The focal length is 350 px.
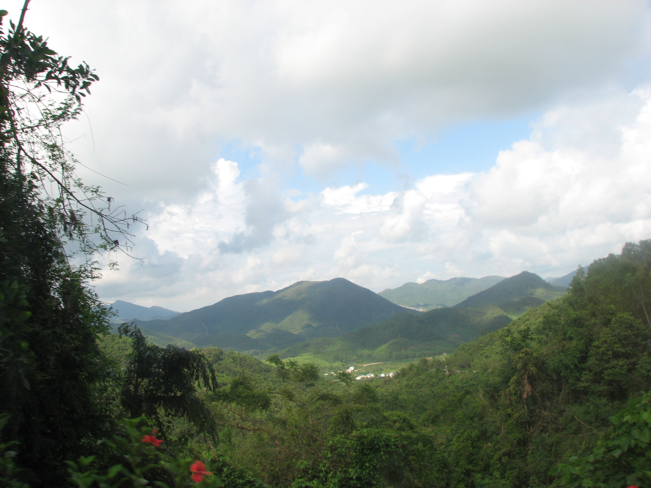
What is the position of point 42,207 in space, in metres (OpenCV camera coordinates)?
(-4.04, -0.52, 4.99)

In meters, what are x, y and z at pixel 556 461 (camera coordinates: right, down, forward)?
(11.81, 11.11, 17.81)

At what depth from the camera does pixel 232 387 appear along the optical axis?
15266 mm

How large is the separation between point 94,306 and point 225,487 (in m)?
3.79

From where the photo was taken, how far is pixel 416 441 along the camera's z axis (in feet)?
43.3

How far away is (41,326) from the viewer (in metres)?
4.39

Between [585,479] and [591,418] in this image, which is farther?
[591,418]

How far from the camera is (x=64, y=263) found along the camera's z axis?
5.28 metres

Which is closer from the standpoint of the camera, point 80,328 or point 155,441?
point 155,441

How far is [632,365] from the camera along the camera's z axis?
70.3 feet

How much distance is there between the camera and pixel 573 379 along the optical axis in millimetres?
23641

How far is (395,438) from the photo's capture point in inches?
415

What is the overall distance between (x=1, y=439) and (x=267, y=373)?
5985 centimetres

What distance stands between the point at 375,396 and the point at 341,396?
2.33 metres

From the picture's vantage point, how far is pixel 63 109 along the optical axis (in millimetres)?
5426

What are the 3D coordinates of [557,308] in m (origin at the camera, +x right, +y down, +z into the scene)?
(25.34, 7.08, 38.06)

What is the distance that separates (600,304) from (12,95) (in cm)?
3470

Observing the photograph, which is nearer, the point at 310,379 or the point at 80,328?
the point at 80,328

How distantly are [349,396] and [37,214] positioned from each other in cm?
1741

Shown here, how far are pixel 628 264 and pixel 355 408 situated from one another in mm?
37363

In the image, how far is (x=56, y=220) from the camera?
5141 millimetres

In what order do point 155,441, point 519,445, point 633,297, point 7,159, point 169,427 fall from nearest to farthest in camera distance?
1. point 155,441
2. point 7,159
3. point 169,427
4. point 519,445
5. point 633,297

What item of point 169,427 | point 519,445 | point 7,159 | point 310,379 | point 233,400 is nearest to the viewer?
point 7,159
